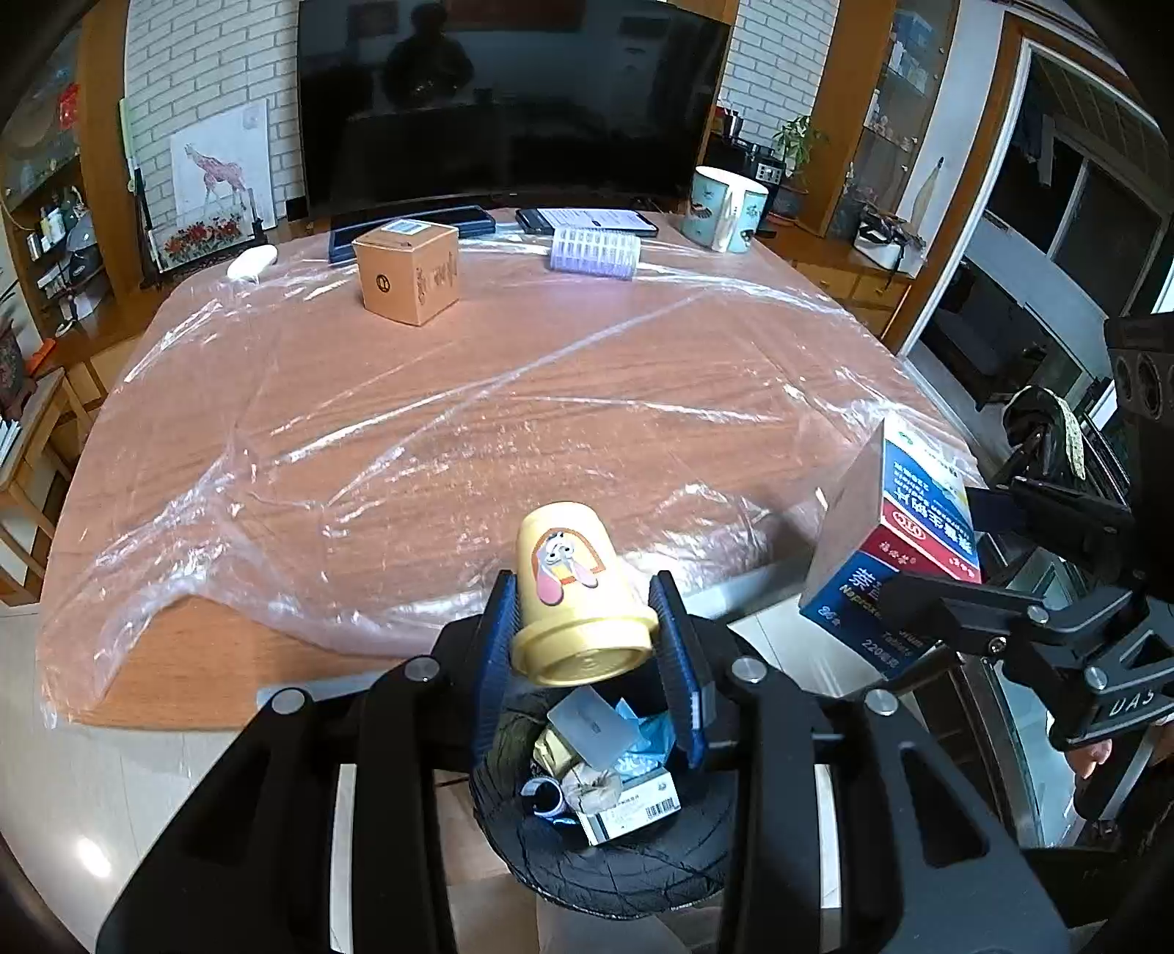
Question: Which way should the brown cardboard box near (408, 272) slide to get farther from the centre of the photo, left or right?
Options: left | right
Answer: left

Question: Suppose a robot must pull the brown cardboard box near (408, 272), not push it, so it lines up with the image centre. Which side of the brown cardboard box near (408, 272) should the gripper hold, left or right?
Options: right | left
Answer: right

